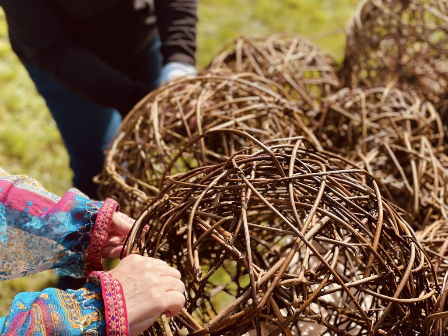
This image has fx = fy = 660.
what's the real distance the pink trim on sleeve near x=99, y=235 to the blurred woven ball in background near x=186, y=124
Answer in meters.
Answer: Roughly 0.286 m.
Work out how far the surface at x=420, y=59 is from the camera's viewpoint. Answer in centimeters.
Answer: The depth is 172.3 cm.
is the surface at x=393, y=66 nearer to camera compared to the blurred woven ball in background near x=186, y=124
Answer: no
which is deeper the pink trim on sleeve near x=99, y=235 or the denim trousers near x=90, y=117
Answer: The denim trousers is deeper.
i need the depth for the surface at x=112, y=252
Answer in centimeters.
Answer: I'd estimate 110.6 cm.
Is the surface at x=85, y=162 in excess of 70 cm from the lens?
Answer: yes
